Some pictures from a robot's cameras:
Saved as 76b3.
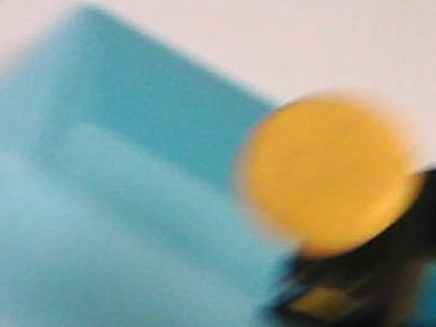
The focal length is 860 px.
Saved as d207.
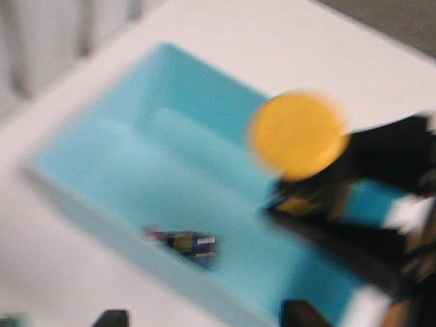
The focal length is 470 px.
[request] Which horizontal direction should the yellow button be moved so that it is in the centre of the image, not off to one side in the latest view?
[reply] left
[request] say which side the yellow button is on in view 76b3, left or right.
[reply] right
